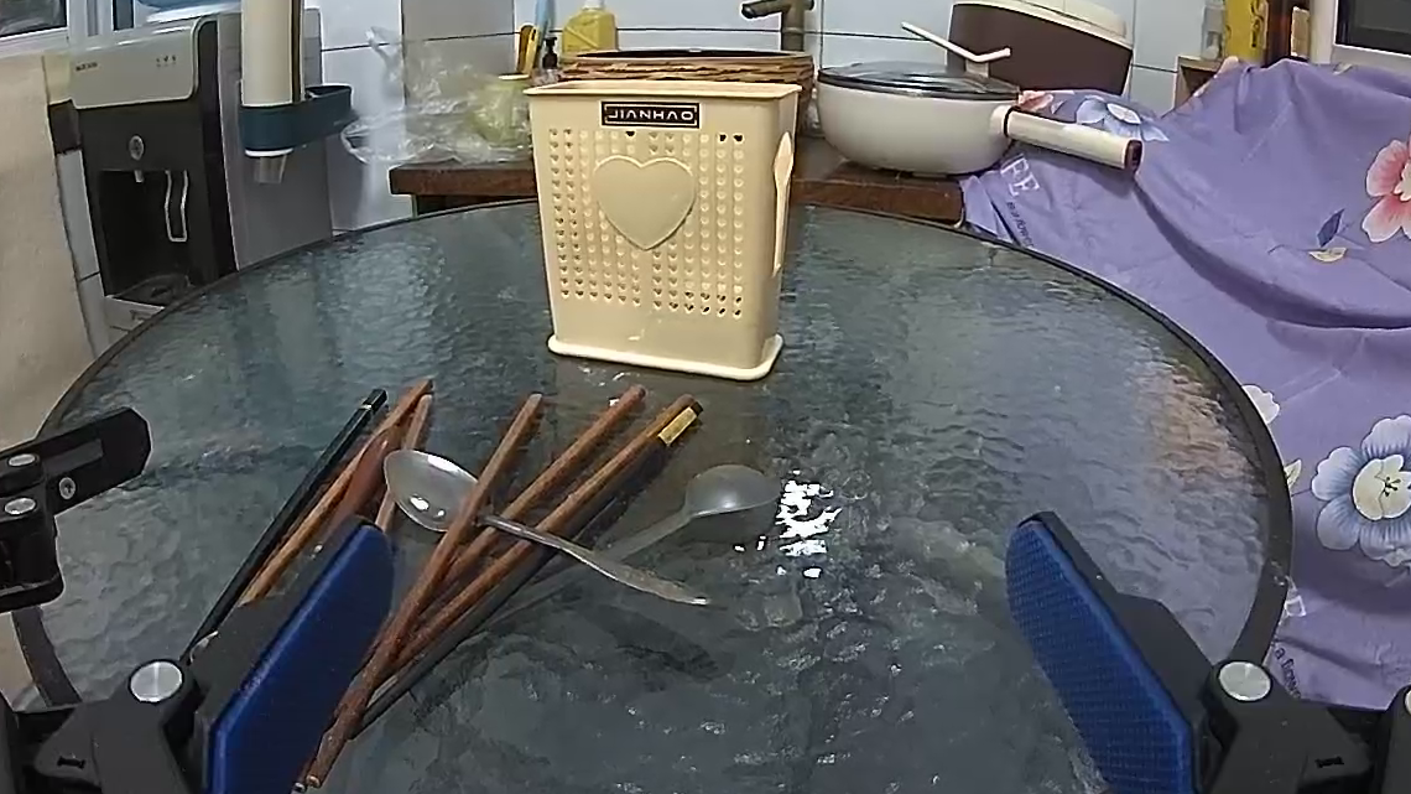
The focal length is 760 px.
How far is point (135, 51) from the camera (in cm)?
79.8
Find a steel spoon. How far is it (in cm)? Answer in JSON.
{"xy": [423, 486], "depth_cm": 29.5}
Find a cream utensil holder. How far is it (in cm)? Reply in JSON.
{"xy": [665, 183], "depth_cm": 39.2}
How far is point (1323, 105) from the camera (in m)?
0.717
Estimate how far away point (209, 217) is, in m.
0.881
